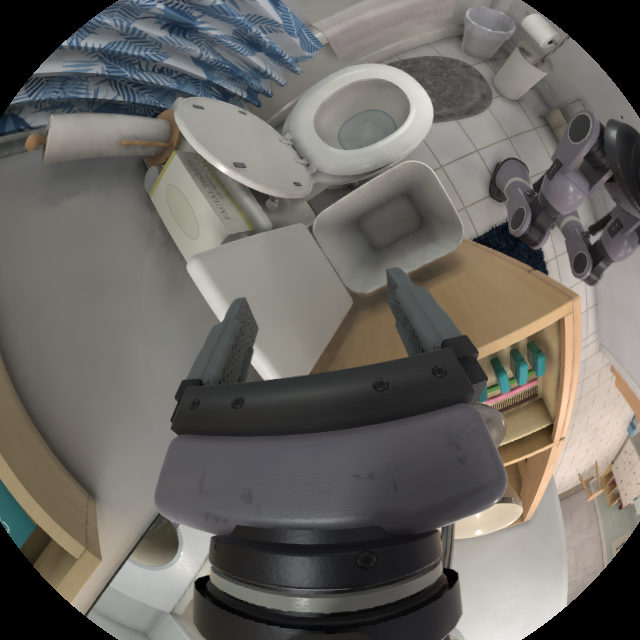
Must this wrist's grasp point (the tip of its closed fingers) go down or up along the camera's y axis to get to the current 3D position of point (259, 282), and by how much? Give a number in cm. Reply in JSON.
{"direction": "up", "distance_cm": 3.8}

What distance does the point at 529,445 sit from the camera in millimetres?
255

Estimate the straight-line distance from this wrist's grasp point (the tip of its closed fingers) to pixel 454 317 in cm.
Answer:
24.0

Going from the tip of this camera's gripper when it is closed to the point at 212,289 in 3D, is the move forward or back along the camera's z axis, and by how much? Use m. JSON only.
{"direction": "forward", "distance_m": 0.089}

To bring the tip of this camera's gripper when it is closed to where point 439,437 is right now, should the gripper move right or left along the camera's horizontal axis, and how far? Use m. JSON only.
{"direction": "right", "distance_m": 0.029}

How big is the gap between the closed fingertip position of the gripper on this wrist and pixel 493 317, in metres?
0.234

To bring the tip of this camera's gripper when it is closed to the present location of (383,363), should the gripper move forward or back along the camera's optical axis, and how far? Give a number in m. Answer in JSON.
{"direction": "back", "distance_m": 0.087}

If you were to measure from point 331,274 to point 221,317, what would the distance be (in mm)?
283

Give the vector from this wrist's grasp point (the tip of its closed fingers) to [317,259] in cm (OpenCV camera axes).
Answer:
(-0.4, -11.0, 30.2)

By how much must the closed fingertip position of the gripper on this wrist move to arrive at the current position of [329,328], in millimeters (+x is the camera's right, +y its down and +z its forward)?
(18, 28, 244)

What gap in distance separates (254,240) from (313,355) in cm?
19.7

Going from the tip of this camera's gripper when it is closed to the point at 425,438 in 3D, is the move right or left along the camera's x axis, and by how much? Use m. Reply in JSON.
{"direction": "right", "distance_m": 0.026}

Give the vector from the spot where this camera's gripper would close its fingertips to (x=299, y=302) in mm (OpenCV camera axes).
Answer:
(-31, -14, 204)

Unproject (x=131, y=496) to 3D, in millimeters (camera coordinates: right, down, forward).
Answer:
(-268, 251, 172)

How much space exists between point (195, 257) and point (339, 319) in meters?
0.282

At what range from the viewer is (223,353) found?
10.5 cm

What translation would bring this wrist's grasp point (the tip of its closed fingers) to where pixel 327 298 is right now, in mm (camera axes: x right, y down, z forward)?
(16, -27, 276)

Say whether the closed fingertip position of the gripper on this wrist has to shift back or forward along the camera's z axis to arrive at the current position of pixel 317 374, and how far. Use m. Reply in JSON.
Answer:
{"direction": "back", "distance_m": 0.085}

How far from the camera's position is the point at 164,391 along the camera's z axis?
30.1cm

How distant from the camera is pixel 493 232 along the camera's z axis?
0.754 m
